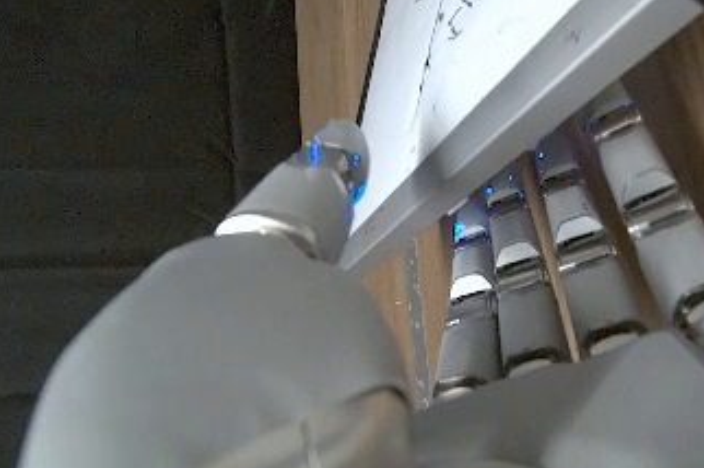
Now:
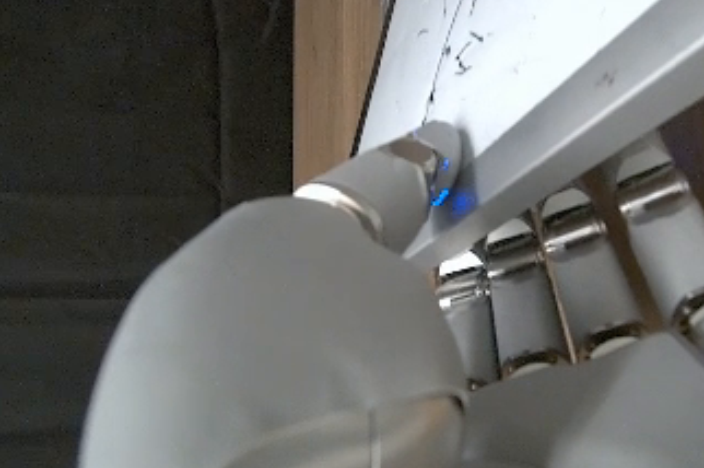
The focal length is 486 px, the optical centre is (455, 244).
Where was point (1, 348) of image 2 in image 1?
[31, 314]
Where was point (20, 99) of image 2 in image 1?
[36, 80]
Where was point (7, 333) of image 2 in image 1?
[37, 300]
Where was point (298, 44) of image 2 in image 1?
[299, 18]
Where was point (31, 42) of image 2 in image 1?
[43, 25]
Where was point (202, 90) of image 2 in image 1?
[208, 67]
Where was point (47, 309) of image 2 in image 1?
[72, 277]
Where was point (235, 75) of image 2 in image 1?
[239, 51]
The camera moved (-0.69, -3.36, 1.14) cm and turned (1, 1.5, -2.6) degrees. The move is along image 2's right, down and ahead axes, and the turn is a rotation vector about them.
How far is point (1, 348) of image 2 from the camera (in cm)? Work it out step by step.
Same point in image 1: (31, 314)
Lens distortion: small, but non-square pixels can throw off triangulation
Estimated depth ≈ 41.5 cm
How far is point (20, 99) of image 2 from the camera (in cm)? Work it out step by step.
Same point in image 1: (36, 80)
Lens distortion: small, but non-square pixels can throw off triangulation
Estimated depth ≈ 47.1 cm
